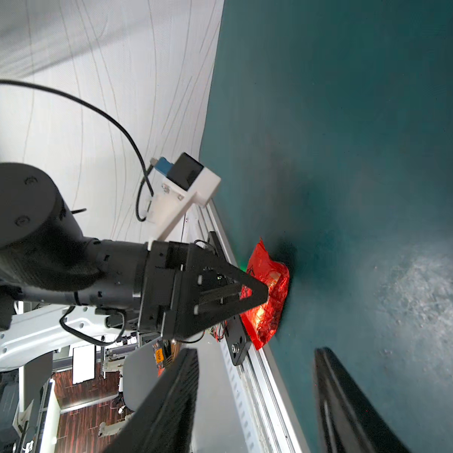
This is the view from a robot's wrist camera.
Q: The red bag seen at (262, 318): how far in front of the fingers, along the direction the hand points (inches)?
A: 4.8 in or so.
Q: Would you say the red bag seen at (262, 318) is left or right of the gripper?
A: For the red bag seen at (262, 318), it's right.
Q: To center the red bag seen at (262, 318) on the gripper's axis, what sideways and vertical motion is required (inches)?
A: It's 0.5 in right and 4.1 in down in the gripper's frame.
